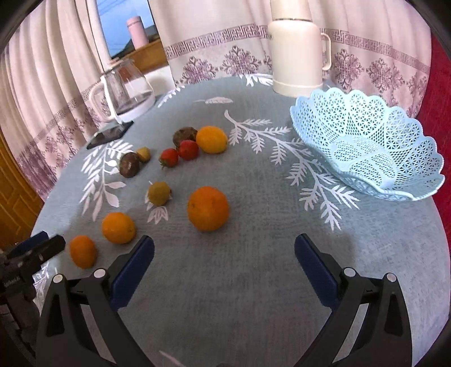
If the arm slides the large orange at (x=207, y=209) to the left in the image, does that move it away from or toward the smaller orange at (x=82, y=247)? toward
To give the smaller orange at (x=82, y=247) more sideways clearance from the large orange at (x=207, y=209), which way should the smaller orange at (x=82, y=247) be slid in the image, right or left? left
